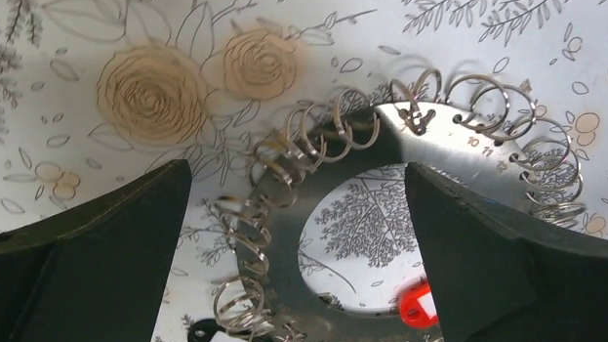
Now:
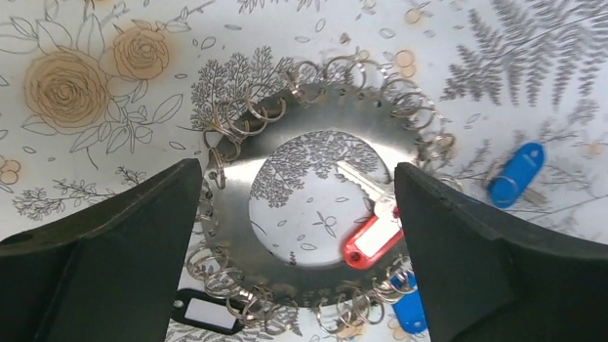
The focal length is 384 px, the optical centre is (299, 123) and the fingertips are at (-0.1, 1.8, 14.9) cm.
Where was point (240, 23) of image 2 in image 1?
[400, 47]
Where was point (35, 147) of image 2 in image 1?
[102, 161]
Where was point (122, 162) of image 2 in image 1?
[207, 194]
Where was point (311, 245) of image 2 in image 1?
[367, 293]
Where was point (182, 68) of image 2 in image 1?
[308, 93]
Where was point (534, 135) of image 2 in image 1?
out of view
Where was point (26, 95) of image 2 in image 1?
[99, 96]
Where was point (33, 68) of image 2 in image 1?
[113, 64]
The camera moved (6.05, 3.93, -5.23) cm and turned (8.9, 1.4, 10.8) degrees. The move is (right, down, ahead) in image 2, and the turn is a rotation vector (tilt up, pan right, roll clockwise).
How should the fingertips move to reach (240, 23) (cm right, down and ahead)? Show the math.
In image 1: (400, 47)
Lens distortion: small
Corrected for the turn = (400, 47) rotated by (-8.9, -1.4, -10.8) degrees = (378, 91)
Shift in x = 378 - 240 = 138 px
Pixels from centre = 378 - 299 = 79 px
Depth = (focal length * move right - pixels from centre * move ahead) / shift = (384 * 6.05 - 79 * (-5.23)) / 138 = (2323.2 - (-413.17)) / 138 = 2736.37 / 138 = 19.8 cm
Right of the camera = (x - centre x) * depth / focal length = (240 - 299) * 19.8 / 384 = -3.0 cm
Down from the camera = (y - centre y) * depth / focal length = (23 - 123) * 19.8 / 384 = -5.2 cm
Offset = (right, down, depth) - fingertips = (-3.0, -5.2, 19.8) - (-0.1, 1.8, 14.9) = (-2.9, -7.0, 4.9) cm
Between the fingers? no
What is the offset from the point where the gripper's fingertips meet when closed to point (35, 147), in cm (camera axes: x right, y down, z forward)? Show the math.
In image 1: (102, 161)
Lens distortion: small
Corrected for the turn = (102, 161) rotated by (-8.9, -1.4, -10.8) degrees = (100, 263)
Shift in y = 263 - 147 = 116 px
Pixels from centre = 263 - 123 = 140 px
Depth = (focal length * move down - pixels from centre * move ahead) / shift = (384 * 3.93 - 140 * (-5.23)) / 116 = (1509.12 - (-732.2)) / 116 = 2241.32 / 116 = 19.3 cm
Right of the camera ~ -13.5 cm
Down from the camera ~ 1.2 cm
Offset = (right, down, depth) - fingertips = (-13.5, 1.2, 19.3) - (-0.1, 1.8, 14.9) = (-13.4, -0.6, 4.4) cm
Between the fingers? no
